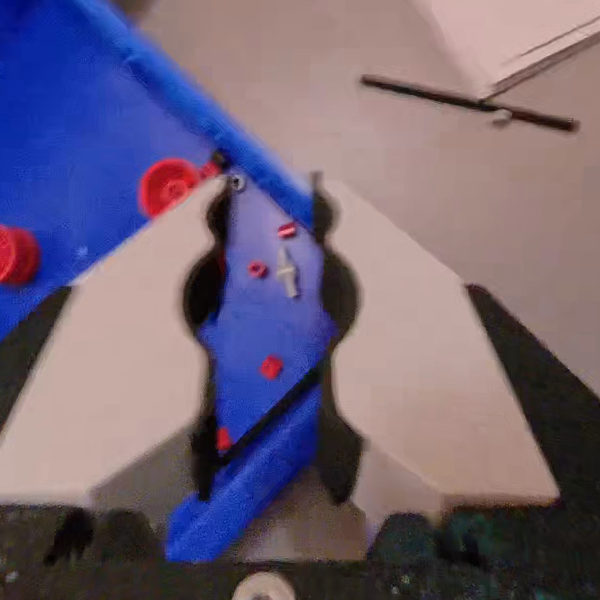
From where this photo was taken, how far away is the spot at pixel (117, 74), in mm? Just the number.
266

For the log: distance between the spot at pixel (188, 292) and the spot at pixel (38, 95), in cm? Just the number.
24

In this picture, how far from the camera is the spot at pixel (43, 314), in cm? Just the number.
9

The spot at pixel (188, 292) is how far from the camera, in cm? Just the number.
10

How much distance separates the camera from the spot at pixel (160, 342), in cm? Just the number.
8

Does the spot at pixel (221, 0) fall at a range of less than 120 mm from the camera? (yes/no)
no

